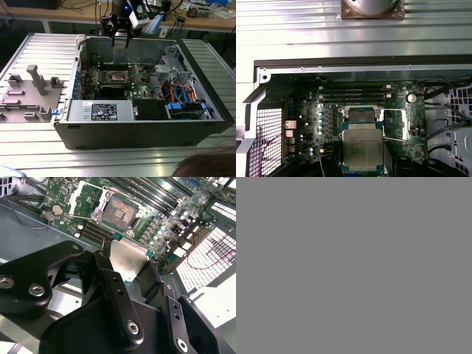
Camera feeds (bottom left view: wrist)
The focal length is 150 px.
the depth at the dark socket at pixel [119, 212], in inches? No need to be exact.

About 12 inches

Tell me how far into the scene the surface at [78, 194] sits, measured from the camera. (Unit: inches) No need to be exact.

About 9 inches

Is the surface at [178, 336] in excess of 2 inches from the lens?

Yes

